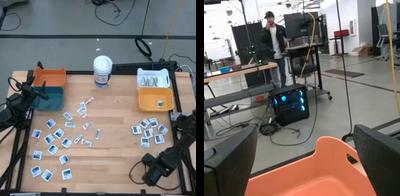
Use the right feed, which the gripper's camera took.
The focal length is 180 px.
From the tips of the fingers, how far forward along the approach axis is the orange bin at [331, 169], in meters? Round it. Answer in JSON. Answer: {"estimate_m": 0.15}
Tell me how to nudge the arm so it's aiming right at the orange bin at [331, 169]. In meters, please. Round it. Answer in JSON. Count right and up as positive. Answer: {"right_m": 0.06, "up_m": -0.17}
